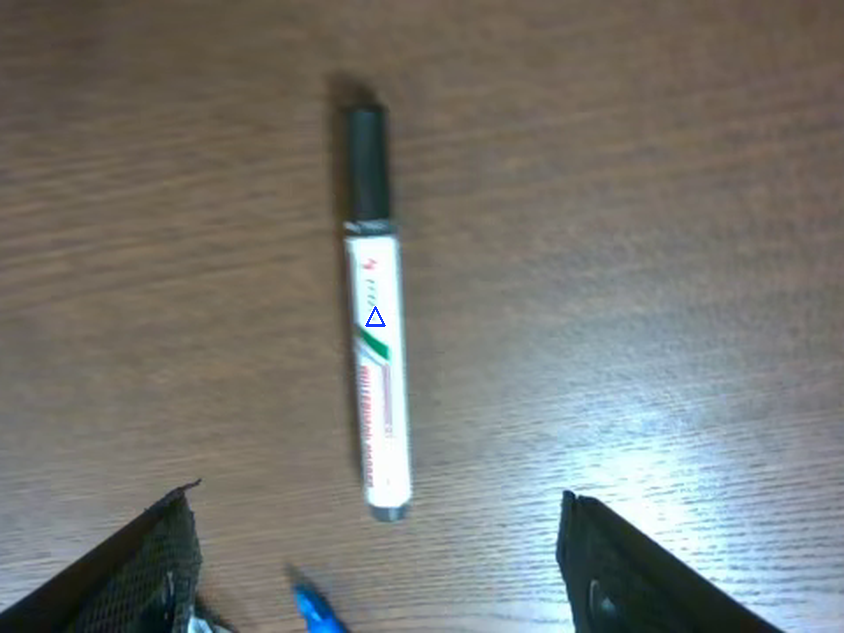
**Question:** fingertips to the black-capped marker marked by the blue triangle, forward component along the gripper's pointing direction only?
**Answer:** Approx. 0.09 meters.

